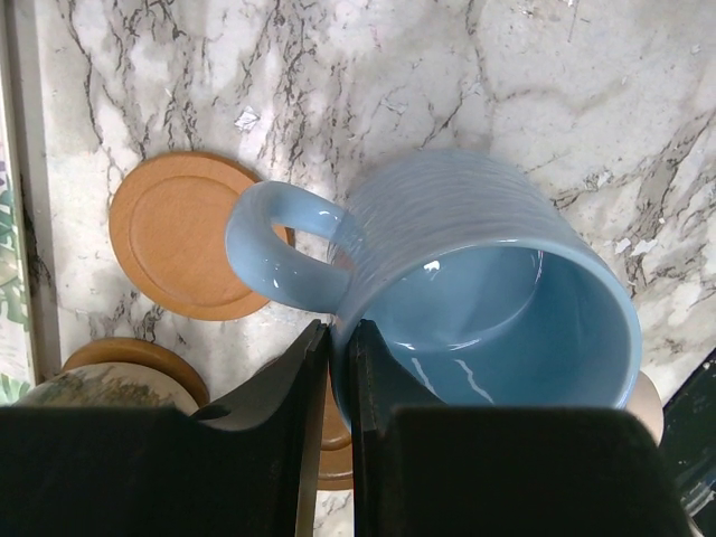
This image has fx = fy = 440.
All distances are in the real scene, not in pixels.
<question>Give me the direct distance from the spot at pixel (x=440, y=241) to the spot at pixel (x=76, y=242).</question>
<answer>Straight line: 201 mm.</answer>
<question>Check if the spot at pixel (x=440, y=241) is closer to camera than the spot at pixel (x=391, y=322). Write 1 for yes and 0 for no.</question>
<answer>1</answer>
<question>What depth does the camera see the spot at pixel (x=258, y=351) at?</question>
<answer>Approximately 253 mm.</answer>
